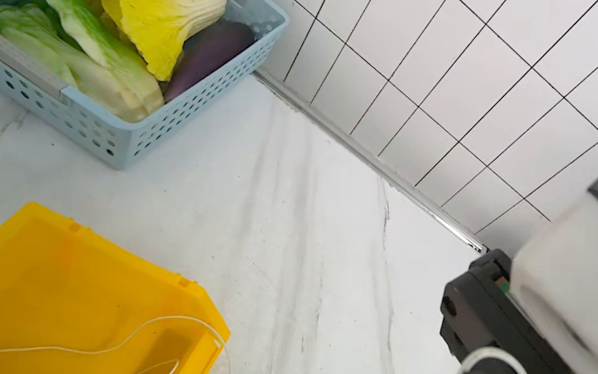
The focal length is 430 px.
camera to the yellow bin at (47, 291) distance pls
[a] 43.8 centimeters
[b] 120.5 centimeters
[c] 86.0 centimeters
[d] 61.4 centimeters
a
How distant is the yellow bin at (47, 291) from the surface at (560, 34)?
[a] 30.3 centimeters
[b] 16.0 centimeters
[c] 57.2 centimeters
c
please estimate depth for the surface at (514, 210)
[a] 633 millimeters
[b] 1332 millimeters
a
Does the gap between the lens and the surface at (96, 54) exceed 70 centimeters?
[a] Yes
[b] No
b
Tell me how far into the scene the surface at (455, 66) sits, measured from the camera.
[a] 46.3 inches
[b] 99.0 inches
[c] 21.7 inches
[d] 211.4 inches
c
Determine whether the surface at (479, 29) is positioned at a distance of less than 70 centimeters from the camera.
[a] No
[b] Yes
b
